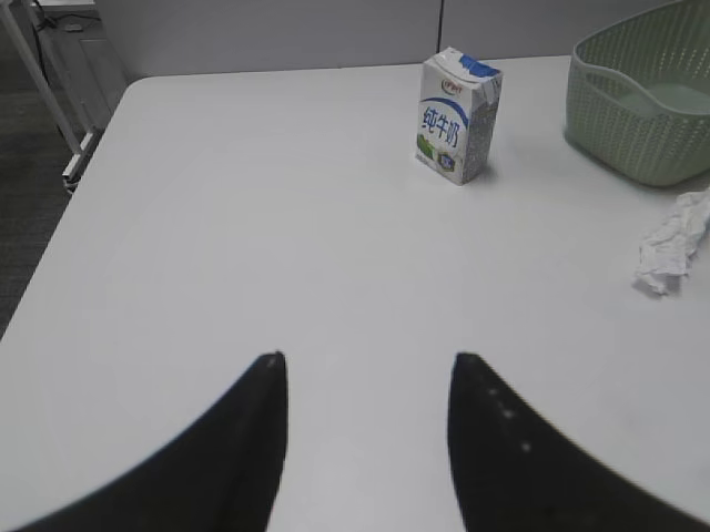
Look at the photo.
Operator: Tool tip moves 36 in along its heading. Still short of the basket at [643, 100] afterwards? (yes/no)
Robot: No
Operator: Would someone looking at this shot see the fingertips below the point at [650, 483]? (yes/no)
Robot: No.
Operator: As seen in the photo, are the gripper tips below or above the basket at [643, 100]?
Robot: In the photo, the gripper tips are below the basket at [643, 100].
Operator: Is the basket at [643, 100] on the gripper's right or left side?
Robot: Right, judging by the image.
